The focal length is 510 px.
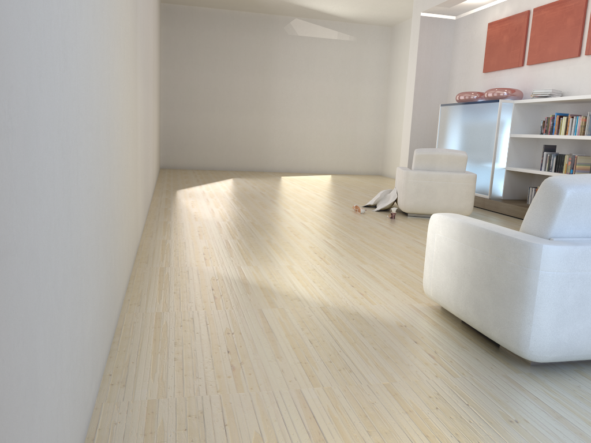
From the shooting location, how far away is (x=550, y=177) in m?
2.21

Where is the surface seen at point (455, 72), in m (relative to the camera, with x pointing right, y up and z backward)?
(2.97, 2.77, -9.52)

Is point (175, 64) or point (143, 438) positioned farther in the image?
point (175, 64)

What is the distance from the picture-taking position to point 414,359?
2.27 m

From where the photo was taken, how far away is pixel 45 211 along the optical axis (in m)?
1.06

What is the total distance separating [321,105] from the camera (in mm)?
12289

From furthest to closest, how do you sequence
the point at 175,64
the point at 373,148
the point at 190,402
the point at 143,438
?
the point at 373,148 > the point at 175,64 > the point at 190,402 > the point at 143,438

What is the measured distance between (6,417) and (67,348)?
0.49 metres

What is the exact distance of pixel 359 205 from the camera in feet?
23.5

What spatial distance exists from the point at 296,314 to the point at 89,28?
172cm

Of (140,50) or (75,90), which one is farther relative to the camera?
(140,50)

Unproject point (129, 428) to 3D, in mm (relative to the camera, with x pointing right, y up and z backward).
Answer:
(-535, -667, -1651)

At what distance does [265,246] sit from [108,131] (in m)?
2.36

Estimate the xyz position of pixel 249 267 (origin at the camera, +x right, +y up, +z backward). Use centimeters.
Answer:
(-33, -33, -366)

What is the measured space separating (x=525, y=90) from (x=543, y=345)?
6470 millimetres

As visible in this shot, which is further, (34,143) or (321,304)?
(321,304)

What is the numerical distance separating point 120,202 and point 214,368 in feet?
3.46

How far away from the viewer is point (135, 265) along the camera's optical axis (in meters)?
3.57

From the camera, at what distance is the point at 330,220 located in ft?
19.2

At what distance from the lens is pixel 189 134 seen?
38.4 feet

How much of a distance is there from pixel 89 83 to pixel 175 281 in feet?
6.02

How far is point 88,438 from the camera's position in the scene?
159cm

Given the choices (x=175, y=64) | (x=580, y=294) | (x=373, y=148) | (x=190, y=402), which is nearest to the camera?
(x=190, y=402)
